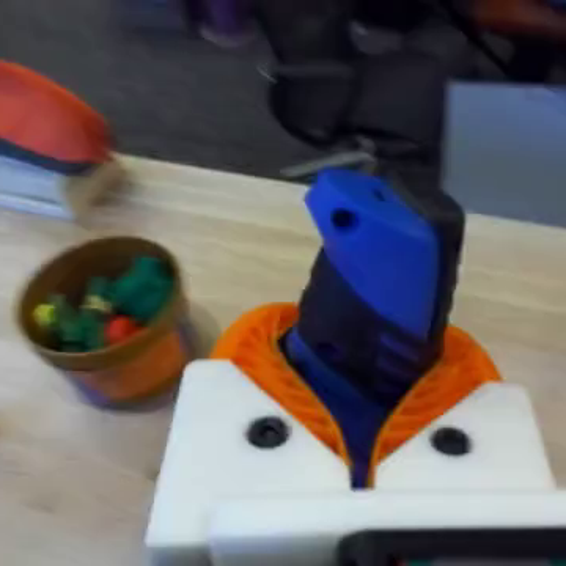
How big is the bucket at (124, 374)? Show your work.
Real span ≈ 15.2 cm
Edges: (98, 240), (104, 407)
Span in the image = √((104 − 98)² + (407 − 240)²) = 167 px
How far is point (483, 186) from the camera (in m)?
1.665
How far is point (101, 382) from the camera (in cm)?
47.1
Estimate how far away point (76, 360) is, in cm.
44.3
